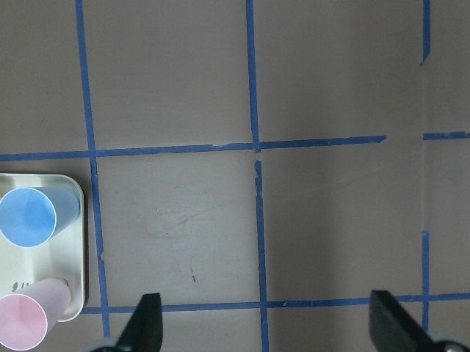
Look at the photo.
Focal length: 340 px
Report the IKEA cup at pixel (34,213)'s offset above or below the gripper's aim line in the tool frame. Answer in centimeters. down: 2.9 cm
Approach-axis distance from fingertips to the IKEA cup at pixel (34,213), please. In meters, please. 0.315 m
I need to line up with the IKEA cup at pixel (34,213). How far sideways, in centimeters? left: 29.9 cm
